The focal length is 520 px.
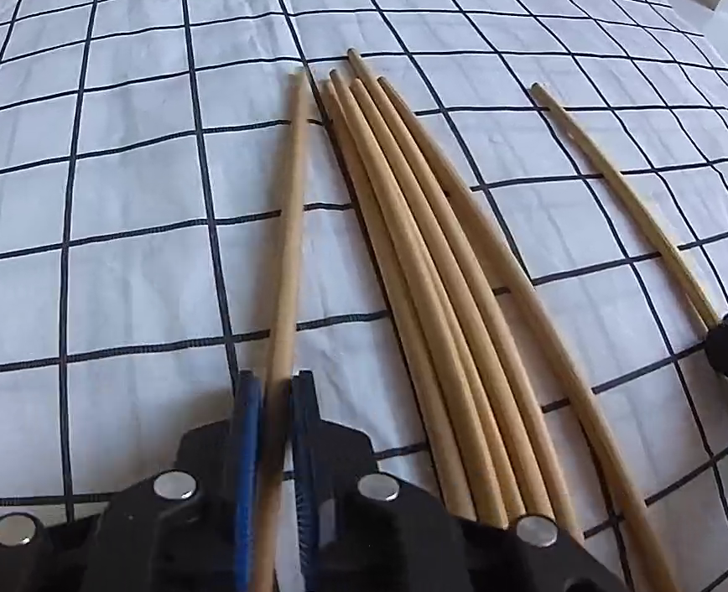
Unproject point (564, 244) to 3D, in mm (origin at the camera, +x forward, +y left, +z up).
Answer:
(168, -70, 17)

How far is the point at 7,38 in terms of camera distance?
18.5 cm

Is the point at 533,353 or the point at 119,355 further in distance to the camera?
the point at 533,353

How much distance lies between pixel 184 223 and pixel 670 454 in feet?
0.558

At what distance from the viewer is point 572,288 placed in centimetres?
16.0

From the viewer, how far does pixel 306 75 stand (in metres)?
0.190

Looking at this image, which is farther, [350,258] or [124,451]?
[350,258]

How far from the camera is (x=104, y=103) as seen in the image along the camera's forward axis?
0.170 metres

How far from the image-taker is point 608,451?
0.131 meters

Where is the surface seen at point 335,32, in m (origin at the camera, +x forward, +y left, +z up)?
(0.209, 0.009, 0.118)

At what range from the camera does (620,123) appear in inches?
8.32

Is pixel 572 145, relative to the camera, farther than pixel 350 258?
Yes

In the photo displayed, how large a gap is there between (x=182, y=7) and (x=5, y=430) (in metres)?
0.203

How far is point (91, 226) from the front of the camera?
0.143m

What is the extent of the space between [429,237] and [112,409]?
103mm

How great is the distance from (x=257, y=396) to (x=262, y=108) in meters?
0.112

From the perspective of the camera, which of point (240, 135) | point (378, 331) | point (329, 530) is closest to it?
point (329, 530)

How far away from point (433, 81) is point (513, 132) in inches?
1.56

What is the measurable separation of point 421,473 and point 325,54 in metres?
0.168

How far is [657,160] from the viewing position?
0.203 m

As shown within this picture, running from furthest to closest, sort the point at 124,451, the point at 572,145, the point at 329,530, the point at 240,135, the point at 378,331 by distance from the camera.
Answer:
the point at 572,145, the point at 240,135, the point at 378,331, the point at 124,451, the point at 329,530

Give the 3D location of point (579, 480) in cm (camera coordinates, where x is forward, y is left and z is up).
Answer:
(13.0, -6.2, -5.2)

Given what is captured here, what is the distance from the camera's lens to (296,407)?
0.106 meters
